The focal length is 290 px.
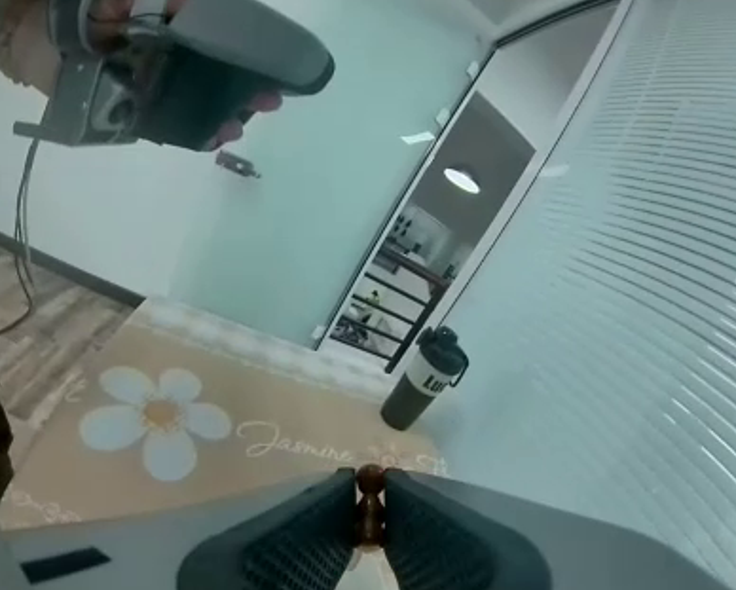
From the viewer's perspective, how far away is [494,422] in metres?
0.485

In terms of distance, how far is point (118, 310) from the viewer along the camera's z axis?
1.273m

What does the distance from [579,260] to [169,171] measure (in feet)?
5.247

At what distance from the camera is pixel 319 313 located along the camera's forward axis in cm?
167.7

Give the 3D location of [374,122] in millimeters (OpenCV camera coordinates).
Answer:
(32, -858, 1330)

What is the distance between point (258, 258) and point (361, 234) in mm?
559

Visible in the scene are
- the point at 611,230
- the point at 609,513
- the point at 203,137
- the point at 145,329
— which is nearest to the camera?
the point at 203,137

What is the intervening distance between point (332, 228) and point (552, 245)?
113.6 centimetres

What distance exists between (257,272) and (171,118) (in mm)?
1428

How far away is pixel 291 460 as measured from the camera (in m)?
0.328

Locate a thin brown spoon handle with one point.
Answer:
(370, 507)

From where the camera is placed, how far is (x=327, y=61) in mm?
119

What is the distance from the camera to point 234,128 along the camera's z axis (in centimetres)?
15.1

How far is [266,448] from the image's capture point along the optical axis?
326 mm

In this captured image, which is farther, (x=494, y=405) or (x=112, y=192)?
(x=112, y=192)

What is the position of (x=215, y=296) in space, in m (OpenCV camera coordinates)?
(-0.838, -0.001, 1.470)

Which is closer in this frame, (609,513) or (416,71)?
(609,513)

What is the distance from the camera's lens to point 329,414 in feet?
1.458
